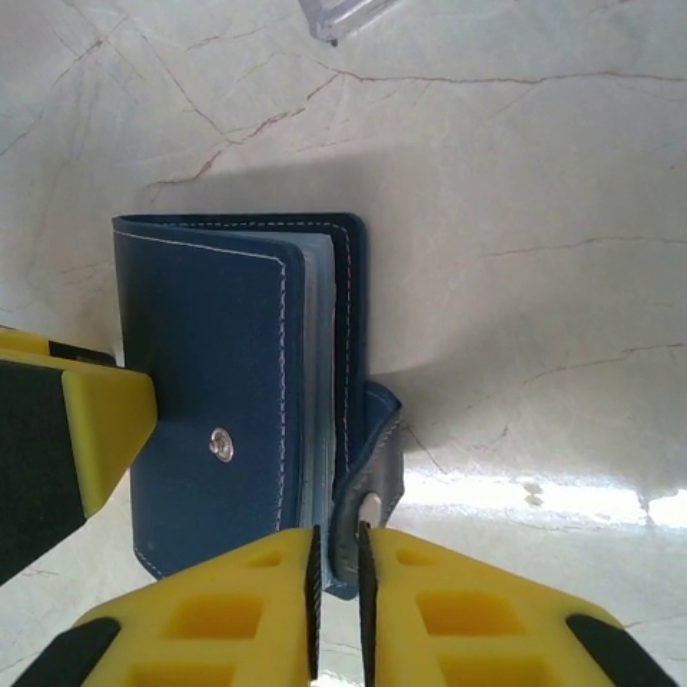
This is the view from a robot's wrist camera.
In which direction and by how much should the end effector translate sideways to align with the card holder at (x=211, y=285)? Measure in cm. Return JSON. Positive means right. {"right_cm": -3}
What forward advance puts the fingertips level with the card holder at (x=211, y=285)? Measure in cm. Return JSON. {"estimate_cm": 6}
